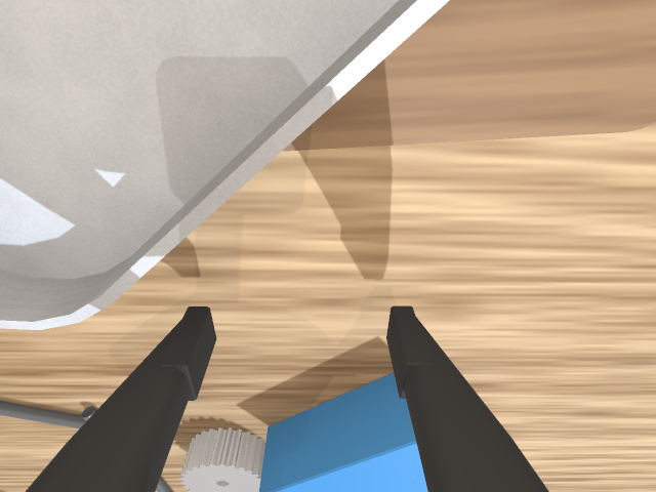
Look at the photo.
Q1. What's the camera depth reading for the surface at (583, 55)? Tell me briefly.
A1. Estimated at 0.09 m.

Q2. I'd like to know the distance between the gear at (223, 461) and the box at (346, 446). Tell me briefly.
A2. 0.07 m

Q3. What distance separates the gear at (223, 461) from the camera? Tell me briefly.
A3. Maybe 0.18 m.

